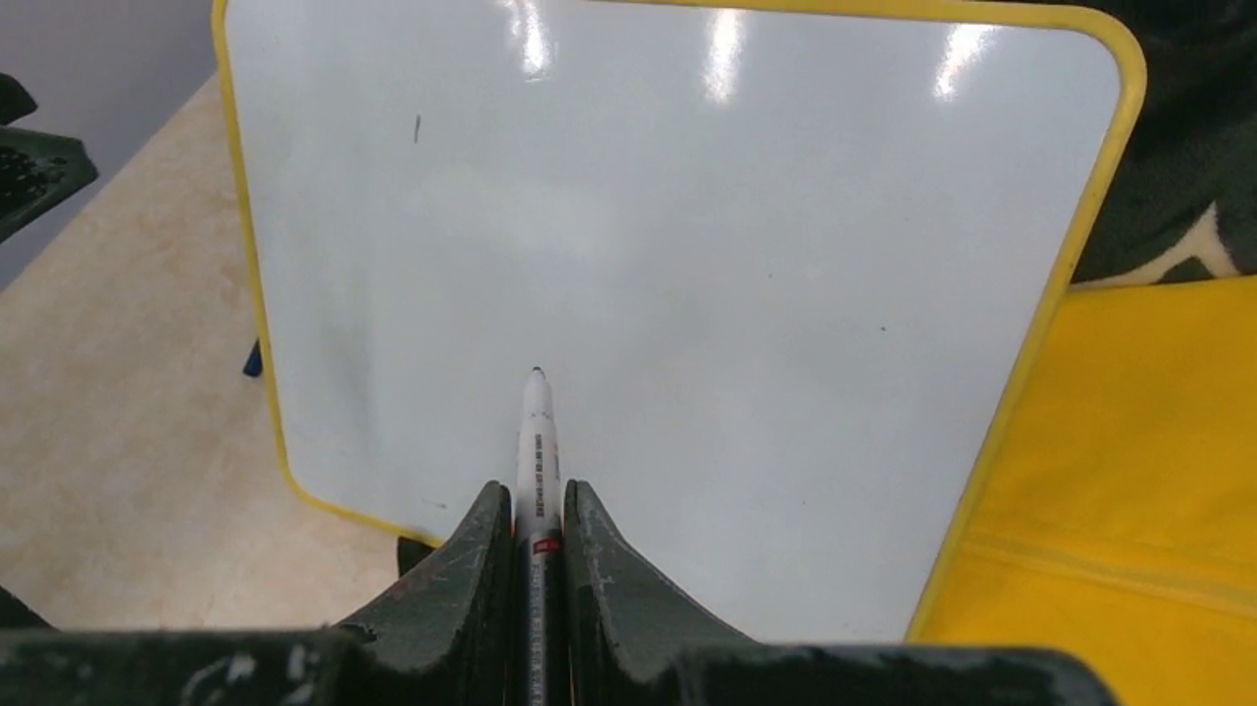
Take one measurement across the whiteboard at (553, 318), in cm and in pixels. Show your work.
Actual size ~ 34.3 cm
Opposite edges: (263, 316), (1032, 323)
Size in the image = sqrt((1032 - 263)**2 + (323 - 316)**2) = 769 px
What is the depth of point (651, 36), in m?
0.246
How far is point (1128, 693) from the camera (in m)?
0.289
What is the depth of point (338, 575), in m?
0.428
